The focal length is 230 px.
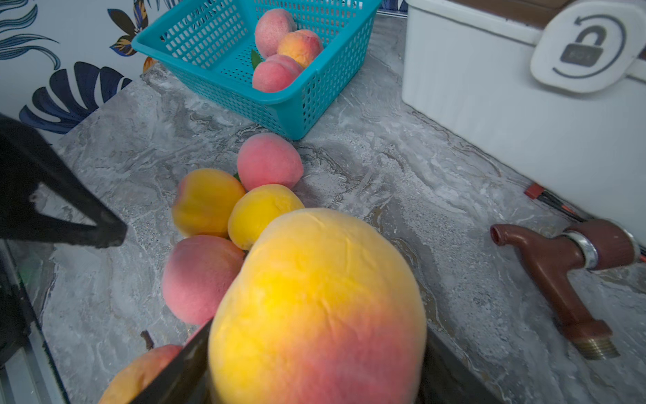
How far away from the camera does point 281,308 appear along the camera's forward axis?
6.7cm

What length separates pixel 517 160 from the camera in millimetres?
251

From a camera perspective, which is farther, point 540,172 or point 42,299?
point 42,299

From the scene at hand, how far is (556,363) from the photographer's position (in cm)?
19.3

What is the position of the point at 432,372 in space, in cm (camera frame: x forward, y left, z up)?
(7.5, -3.5, -5.0)

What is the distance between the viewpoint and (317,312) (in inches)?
2.59

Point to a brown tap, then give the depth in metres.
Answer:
(553, 268), 0.202 metres

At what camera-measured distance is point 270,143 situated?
0.846 feet

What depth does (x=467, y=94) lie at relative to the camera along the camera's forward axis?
24.6 centimetres

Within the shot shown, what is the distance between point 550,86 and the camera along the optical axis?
18.6 centimetres

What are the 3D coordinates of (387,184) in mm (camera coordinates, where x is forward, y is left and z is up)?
(289, -78, 20)

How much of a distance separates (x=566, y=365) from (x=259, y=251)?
10.33 inches

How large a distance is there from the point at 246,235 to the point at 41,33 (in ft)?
2.00

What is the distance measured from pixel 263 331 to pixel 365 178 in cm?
25.1

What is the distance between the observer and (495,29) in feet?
0.62

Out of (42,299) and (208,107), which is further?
(208,107)

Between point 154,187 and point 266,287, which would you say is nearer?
point 266,287

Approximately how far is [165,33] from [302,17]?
244 mm
